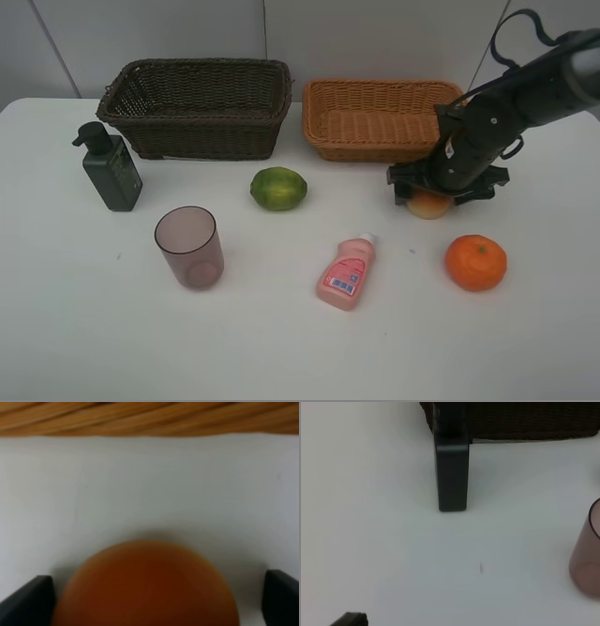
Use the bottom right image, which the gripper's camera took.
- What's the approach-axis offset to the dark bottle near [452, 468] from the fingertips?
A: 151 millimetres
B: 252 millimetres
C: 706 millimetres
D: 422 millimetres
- B
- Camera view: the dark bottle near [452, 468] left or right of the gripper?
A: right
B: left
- B
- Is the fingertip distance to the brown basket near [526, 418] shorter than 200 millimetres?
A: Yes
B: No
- B
